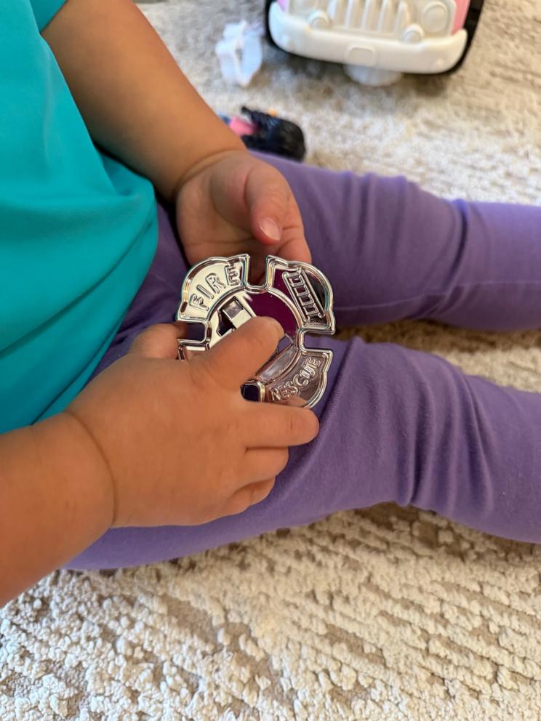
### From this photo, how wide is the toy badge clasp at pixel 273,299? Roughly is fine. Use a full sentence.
A grasp on the toy badge clasp at pixel 273,299 requires a jaw opening of about 0.06 meters.

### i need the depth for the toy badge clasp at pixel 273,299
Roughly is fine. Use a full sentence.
In camera coordinates, the toy badge clasp at pixel 273,299 has a depth of 0.38 meters.

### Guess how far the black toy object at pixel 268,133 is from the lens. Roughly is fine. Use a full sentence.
The range from the camera to the black toy object at pixel 268,133 is 0.50 meters.

